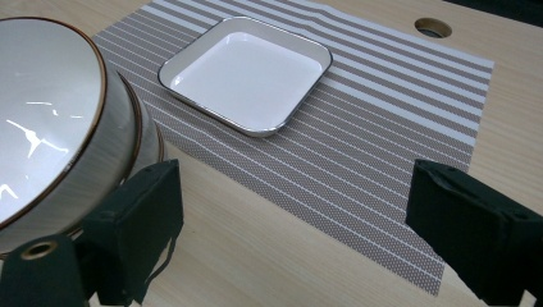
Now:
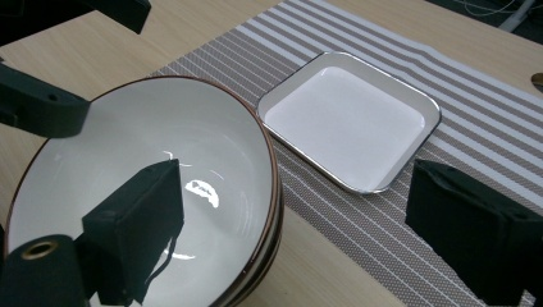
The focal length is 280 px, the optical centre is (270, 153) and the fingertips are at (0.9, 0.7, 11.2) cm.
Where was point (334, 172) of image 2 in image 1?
[236, 121]
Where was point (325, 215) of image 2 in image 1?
[230, 159]
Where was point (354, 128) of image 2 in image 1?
[256, 82]
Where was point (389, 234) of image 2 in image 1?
[290, 166]
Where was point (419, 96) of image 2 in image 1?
[315, 46]
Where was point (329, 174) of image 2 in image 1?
[232, 123]
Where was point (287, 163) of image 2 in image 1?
[194, 121]
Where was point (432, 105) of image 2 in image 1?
[326, 53]
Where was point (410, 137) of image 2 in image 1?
[308, 83]
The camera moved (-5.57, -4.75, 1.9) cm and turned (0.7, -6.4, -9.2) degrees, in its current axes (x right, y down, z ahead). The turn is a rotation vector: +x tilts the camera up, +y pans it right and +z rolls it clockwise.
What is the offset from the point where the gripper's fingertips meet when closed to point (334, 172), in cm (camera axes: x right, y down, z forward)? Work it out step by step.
Same point in image 1: (236, 121)
Lens distortion: small
Corrected for the turn = (236, 121) rotated by (-0.7, 6.4, 9.2) degrees = (273, 122)
Disparity in x = 273 - 334 = -61 px
Pixels from centre = 273 - 270 = 3 px
Depth = (focal length · move right - pixels from centre · move ahead) / disparity = (280 · (-5.57) - 3 · 1.9) / (-61) = (-1559.6 - 5.7) / (-61) = -1565.3 / (-61) = 25.7 cm
Right of the camera = (x - centre x) · depth / focal length = (334 - 270) · 25.7 / 280 = 5.9 cm
Down from the camera = (y - centre y) · depth / focal length = (172 - 153) · 25.7 / 280 = 1.7 cm
From the fingertips = (right, down, depth) - fingertips = (5.9, 1.7, 25.7) - (0.9, 0.7, 11.2) = (5.0, 1.0, 14.5) cm
Would the fingertips close on that exact spot? no
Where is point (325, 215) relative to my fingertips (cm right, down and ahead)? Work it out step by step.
Same point in image 1: (230, 159)
Lens distortion: small
Corrected for the turn = (230, 159) rotated by (-0.7, 6.4, 9.2) degrees = (261, 158)
Disparity in x = 261 - 325 = -64 px
Pixels from centre = 261 - 270 = -9 px
Depth = (focal length · move right - pixels from centre · move ahead) / disparity = (280 · (-5.57) - (-9) · 1.9) / (-64) = (-1559.6 - (-17.1)) / (-64) = -1542.5 / (-64) = 24.1 cm
Right of the camera = (x - centre x) · depth / focal length = (325 - 270) · 24.1 / 280 = 4.7 cm
Down from the camera = (y - centre y) · depth / focal length = (215 - 153) · 24.1 / 280 = 5.3 cm
From the fingertips = (right, down, depth) - fingertips = (4.7, 5.3, 24.1) - (0.9, 0.7, 11.2) = (3.8, 4.6, 12.9) cm
Would the fingertips close on that exact spot? no
